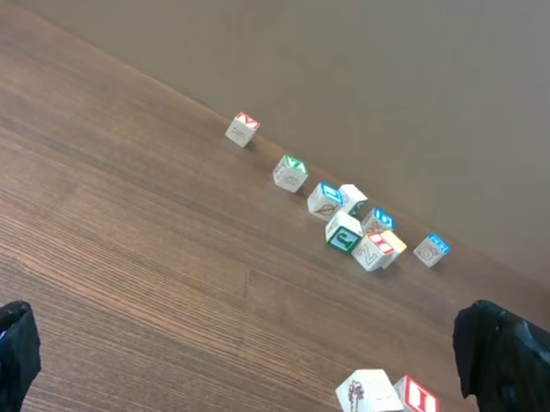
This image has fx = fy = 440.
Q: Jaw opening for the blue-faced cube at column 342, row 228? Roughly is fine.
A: 4 cm.
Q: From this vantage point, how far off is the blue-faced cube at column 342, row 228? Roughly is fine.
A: 48 cm.
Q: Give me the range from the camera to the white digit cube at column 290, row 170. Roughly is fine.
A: 54 cm.
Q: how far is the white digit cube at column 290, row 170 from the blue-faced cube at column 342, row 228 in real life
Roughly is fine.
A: 10 cm.
